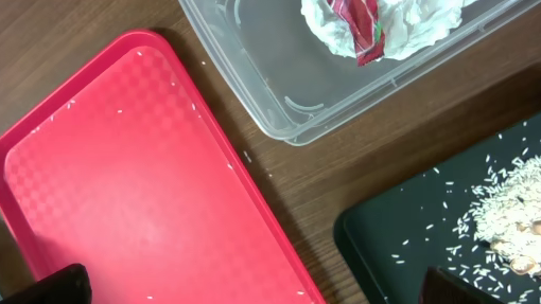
**Could you estimate how far the spot at pixel (48, 90) is from the camera in cm? Just the number.**
41.1

**does the spot at pixel (5, 152) sit further than 90 cm away from the lens
Answer yes or no.**
no

**In this image, which is closer: the spot at pixel (459, 11) or the spot at pixel (191, 168)?**
spot at pixel (459, 11)

**How far away does the spot at pixel (493, 238) sit from the point where this was shot in cm? Just the number.**
31.8

